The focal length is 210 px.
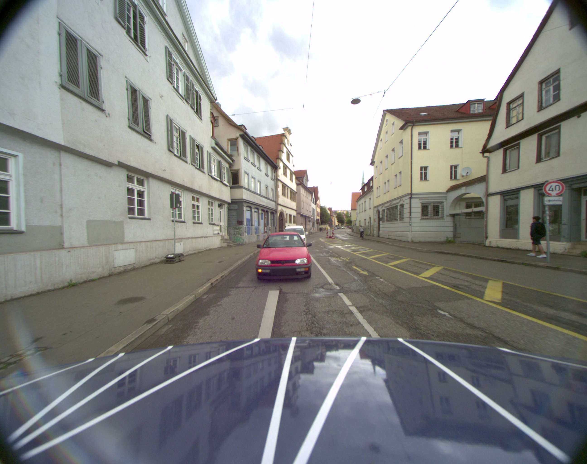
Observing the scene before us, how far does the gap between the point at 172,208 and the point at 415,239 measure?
63.5 ft

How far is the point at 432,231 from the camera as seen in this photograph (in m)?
18.9

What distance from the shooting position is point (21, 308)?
417cm

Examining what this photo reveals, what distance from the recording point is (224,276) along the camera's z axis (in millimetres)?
7065

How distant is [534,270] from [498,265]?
3.55ft

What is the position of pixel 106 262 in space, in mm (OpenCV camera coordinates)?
(-5664, 840, 6211)

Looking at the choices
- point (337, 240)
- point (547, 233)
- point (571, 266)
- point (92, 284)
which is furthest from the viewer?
point (337, 240)

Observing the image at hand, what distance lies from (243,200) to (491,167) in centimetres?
1805

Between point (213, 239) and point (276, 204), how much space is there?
14.3 metres

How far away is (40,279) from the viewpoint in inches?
181

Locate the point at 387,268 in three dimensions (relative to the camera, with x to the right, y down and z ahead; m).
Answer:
(3.51, 1.29, 7.77)

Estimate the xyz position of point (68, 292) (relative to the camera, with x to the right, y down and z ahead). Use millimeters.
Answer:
(-5565, 1432, 5065)

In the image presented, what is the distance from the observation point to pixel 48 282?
186 inches

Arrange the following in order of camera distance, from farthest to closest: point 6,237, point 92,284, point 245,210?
point 245,210 → point 92,284 → point 6,237

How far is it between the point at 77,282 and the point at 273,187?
73.6ft

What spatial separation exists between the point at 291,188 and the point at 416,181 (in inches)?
750

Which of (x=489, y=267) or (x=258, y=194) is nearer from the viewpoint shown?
(x=489, y=267)

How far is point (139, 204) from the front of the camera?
810cm

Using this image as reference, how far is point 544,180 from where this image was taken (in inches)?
421

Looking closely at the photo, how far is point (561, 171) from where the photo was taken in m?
9.96

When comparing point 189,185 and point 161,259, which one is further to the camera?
point 189,185

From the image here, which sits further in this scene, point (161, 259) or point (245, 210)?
point (245, 210)

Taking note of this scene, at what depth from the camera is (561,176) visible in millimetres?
9964
